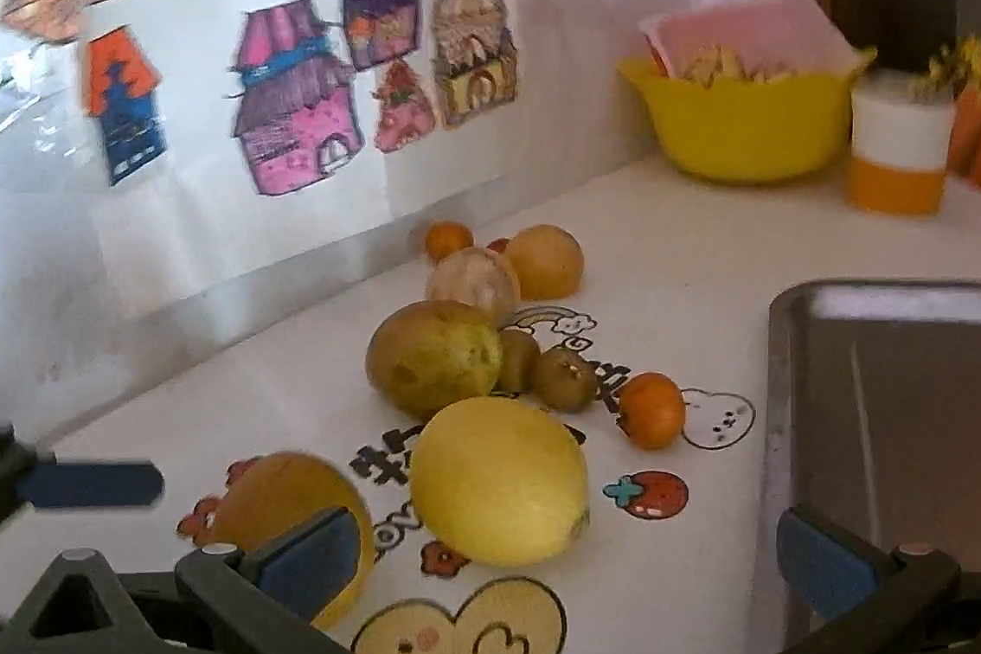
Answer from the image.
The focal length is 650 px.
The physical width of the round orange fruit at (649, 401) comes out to 26 millimetres.
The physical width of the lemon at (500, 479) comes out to 58 millimetres.
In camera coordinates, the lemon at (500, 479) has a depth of 195 millimetres.
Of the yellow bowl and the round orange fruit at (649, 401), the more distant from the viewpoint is the yellow bowl.
